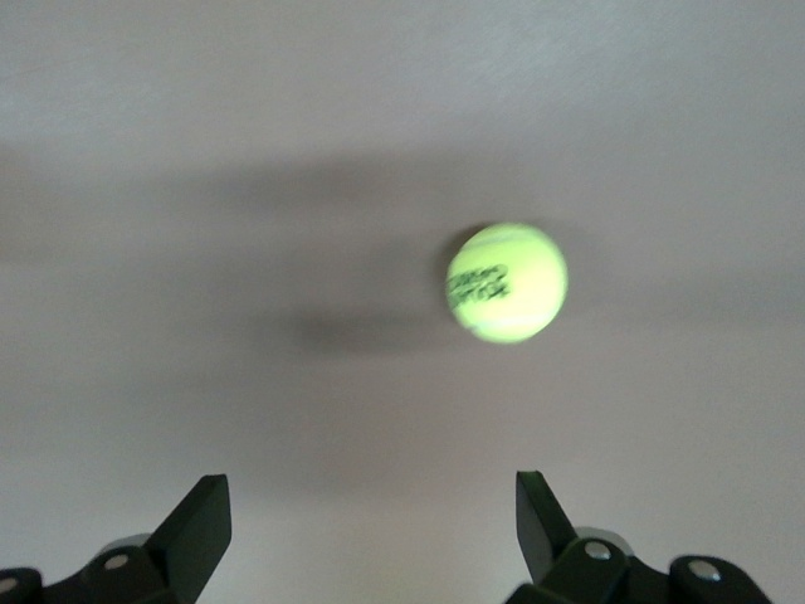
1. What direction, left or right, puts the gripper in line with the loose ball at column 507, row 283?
right
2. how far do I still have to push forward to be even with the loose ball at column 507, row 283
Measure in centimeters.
10.4
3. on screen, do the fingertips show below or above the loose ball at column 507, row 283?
below
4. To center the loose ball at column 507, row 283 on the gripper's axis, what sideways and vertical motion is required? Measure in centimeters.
6.6 right / 5.9 up
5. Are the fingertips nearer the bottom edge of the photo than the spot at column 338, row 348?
yes
